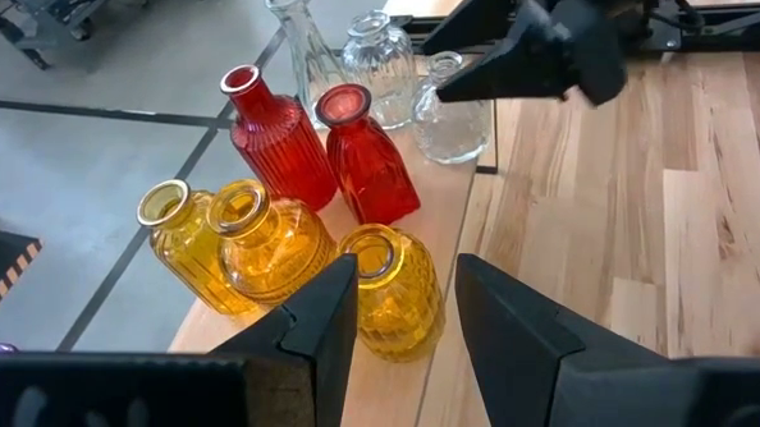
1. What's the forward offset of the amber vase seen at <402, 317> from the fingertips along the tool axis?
8.3 cm.
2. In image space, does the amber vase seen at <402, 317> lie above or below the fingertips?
Below.
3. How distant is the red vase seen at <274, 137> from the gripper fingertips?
21.2 cm.
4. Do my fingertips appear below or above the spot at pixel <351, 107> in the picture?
Below.
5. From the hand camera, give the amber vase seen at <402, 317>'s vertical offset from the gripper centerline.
7.4 cm down.
